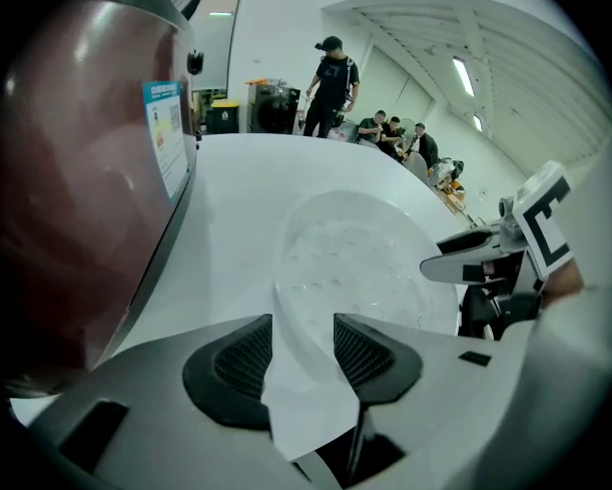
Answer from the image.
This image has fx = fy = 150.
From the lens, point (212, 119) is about 61.7 in away.
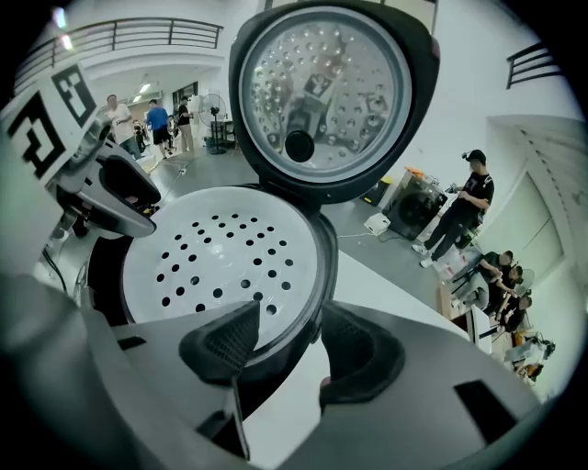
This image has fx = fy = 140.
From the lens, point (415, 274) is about 52.8 in away.
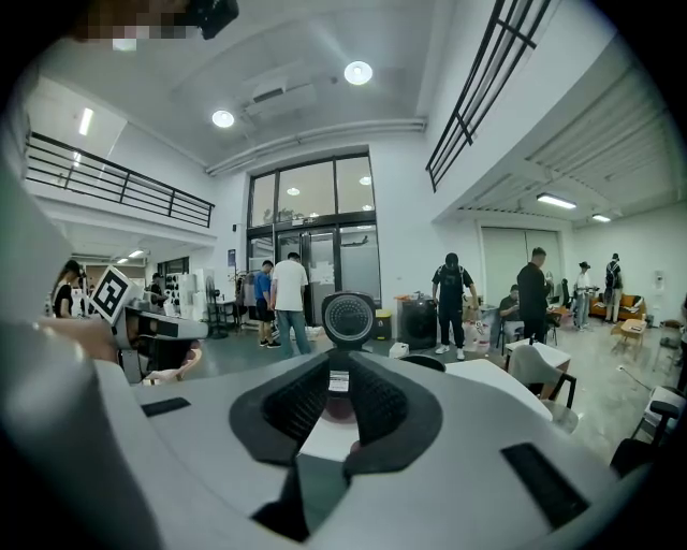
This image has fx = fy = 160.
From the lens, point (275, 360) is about 89.7 in away.
